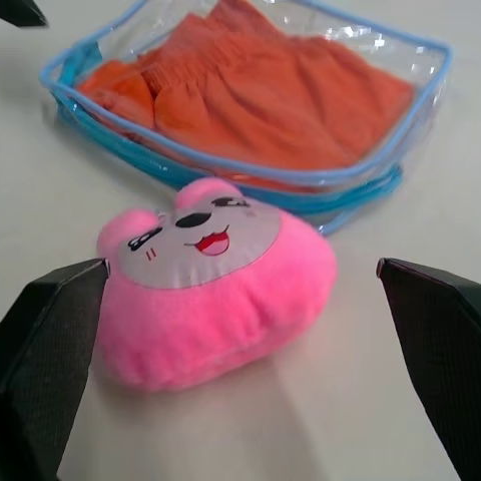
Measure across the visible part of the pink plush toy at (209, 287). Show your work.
True size ≈ 7.3 cm
Edge pixels: (175, 208), (243, 364)
Size in pixels = √((243 − 175)² + (364 − 208)²) = 170 px
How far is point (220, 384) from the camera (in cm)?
16.6
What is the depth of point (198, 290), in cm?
13.6
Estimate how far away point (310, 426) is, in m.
0.153
